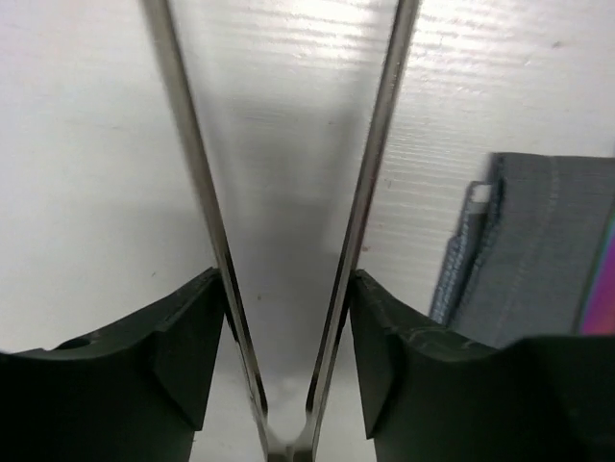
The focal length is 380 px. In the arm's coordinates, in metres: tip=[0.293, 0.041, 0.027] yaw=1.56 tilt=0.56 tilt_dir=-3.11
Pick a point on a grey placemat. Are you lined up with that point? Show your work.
Grey placemat: at (548, 241)
Going straight down, the gripper lands at: (289, 261)
Gap right in the image ≈ 0.101 m
Gap up in the image ≈ 0.015 m
Image right, in the arm's axes = (cos(yaw), sin(yaw)) = (cos(1.56), sin(1.56)) = (0.011, 1.000)
Image up, in the arm's axes = (-sin(yaw), cos(yaw)) = (-1.000, 0.011)
Move = gap right × image right + gap up × image up = 0.101 × (0.011, 1.000) + 0.015 × (-1.000, 0.011) = (-0.014, 0.101) m
New position = tip + move = (0.293, 0.041) + (-0.014, 0.101) = (0.279, 0.142) m
Length of the move = √((-0.014)² + 0.101²) = 0.102 m
Lined up (within 0.02 m)? 0.102 ≥ 0.02, so no
